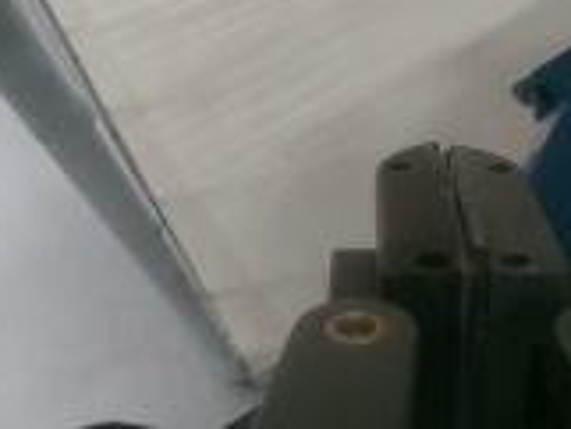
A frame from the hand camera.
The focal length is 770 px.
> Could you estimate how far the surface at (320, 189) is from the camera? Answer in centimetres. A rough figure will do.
Approx. 17 cm.
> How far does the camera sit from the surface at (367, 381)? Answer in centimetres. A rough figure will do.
Approx. 7 cm.
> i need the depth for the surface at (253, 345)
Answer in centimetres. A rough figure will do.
Approx. 16 cm.
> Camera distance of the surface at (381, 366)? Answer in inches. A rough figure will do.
Approx. 3 in.
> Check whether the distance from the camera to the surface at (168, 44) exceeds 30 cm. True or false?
False.
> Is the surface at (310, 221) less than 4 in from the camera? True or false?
False.
